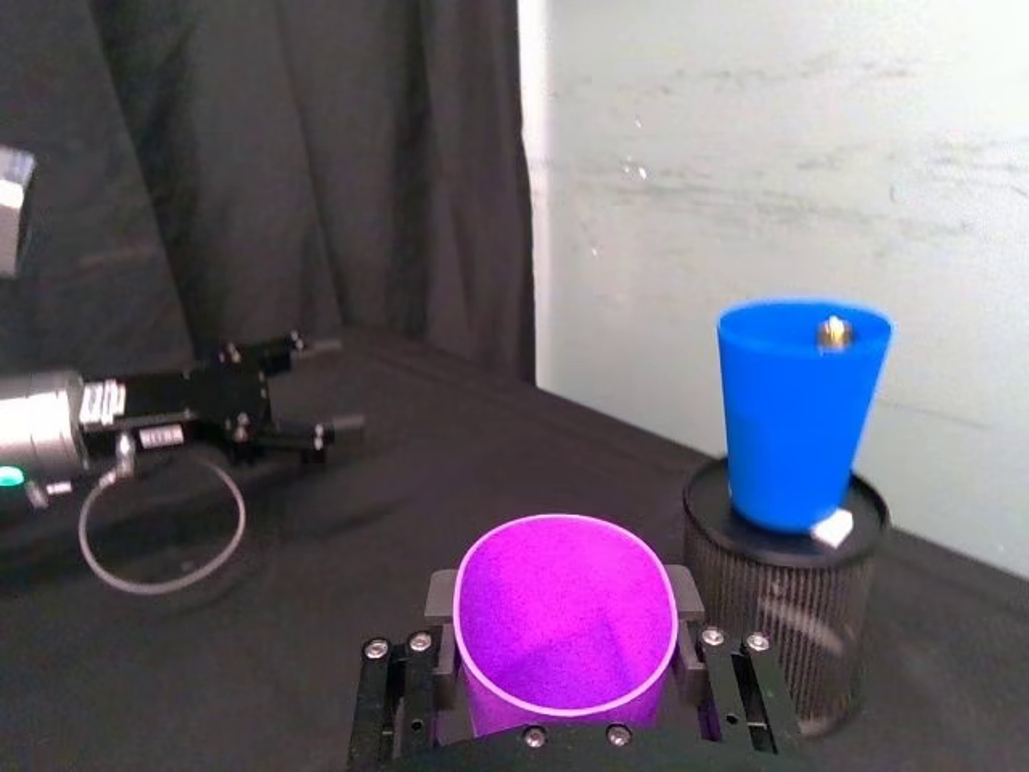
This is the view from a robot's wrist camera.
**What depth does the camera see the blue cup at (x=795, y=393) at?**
22.4 centimetres from the camera.

